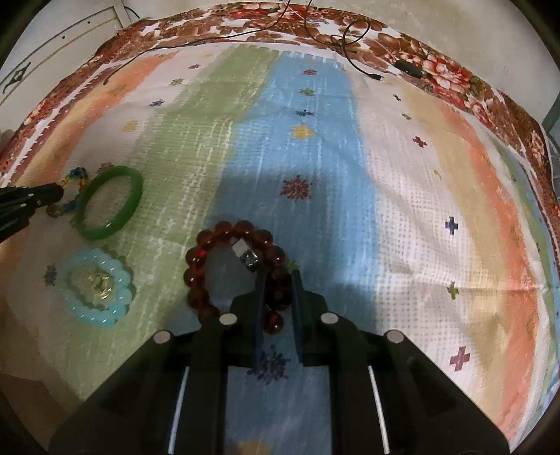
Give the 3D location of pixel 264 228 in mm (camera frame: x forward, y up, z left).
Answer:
(136, -2, 9)

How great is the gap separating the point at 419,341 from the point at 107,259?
0.719ft

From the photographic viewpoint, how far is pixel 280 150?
16.8 centimetres

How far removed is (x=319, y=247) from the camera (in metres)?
0.131

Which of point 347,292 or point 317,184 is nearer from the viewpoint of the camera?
point 347,292

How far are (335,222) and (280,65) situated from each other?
27.6cm

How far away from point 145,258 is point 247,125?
14.3cm

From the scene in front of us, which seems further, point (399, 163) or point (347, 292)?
point (399, 163)

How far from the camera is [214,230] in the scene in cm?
13.4

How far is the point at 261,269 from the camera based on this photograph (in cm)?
11.7

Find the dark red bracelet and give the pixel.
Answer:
(230, 265)

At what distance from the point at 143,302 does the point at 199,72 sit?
1.025 ft

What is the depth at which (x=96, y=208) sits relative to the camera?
134 mm

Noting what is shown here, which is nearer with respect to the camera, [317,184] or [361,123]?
[317,184]

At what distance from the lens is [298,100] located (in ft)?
0.700

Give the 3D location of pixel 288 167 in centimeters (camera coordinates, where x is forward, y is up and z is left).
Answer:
(16.0, 4.4, -0.7)

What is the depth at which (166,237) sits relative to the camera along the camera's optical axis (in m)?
0.129

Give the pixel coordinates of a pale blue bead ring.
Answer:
(96, 286)

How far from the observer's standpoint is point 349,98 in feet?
0.748
